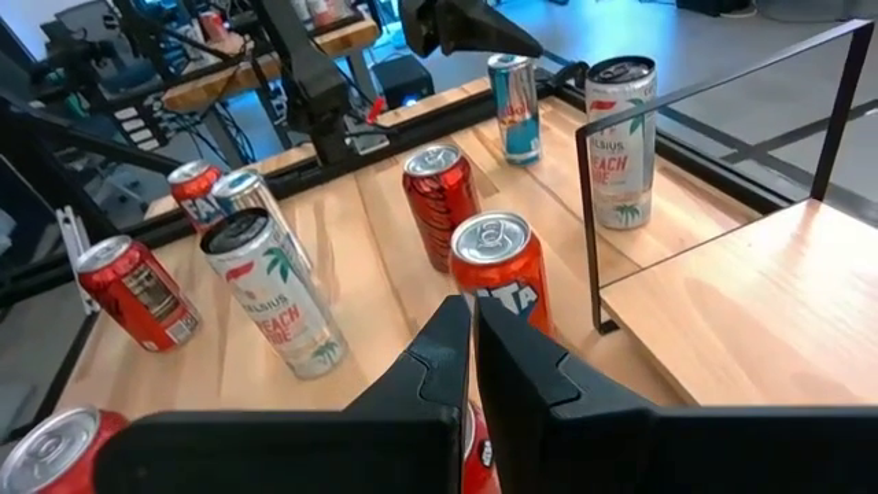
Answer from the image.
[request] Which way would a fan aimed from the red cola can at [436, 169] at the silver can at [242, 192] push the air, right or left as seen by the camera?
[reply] Left.
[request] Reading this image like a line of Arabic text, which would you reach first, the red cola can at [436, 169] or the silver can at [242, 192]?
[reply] The red cola can.
